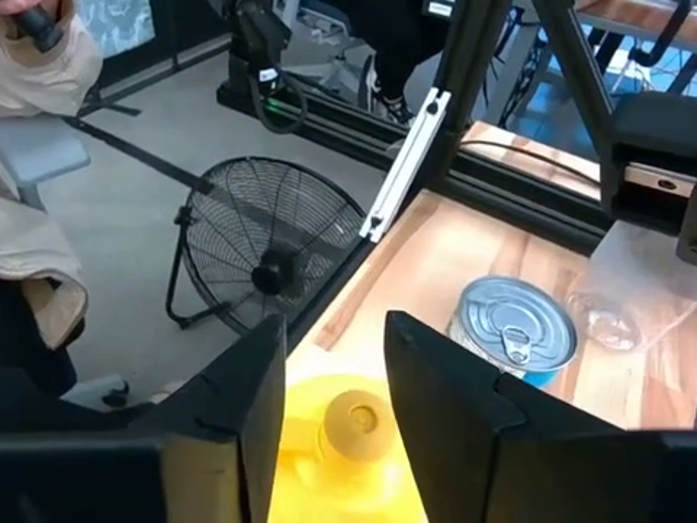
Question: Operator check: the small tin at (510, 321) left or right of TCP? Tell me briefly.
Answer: I'm going with right.

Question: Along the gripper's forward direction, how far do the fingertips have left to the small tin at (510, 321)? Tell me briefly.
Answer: Something like 20.8 cm.

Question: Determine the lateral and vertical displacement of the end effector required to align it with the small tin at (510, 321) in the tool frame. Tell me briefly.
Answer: The gripper should go 14.2 cm right and 10.8 cm down.

